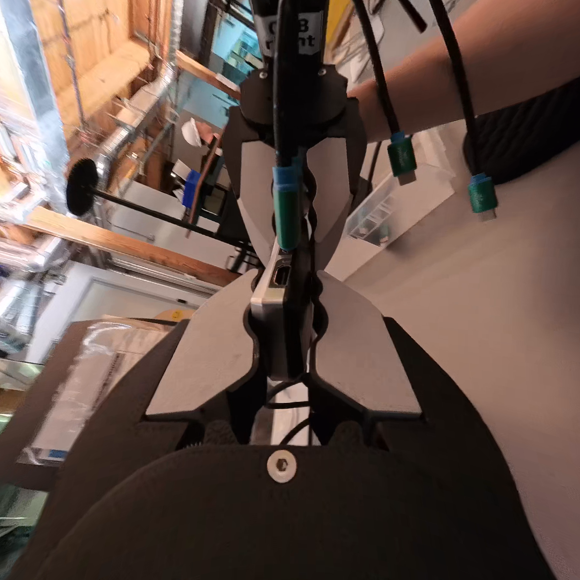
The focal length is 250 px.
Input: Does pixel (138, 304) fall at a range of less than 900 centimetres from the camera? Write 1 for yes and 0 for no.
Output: 1
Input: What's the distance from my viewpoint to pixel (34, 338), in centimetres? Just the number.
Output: 313
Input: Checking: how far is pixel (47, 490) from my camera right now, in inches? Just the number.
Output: 15
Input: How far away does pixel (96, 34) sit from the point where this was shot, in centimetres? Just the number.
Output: 382
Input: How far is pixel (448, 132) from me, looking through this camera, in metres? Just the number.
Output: 0.40
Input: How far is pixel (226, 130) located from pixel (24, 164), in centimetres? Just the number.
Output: 328
